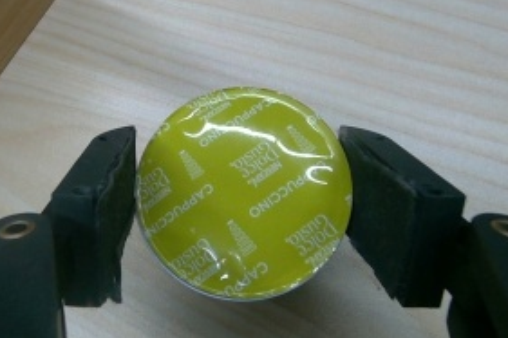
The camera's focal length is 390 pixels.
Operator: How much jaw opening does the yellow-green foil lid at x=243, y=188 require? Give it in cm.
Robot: 4.5
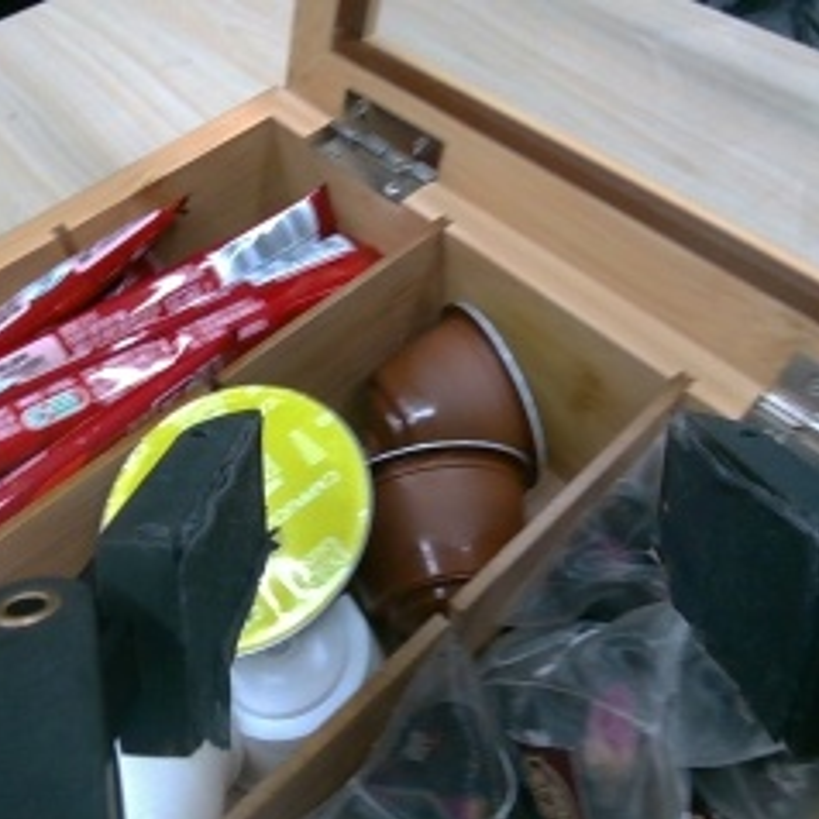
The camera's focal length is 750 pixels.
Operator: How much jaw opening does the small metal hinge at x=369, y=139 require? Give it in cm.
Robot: 1.8
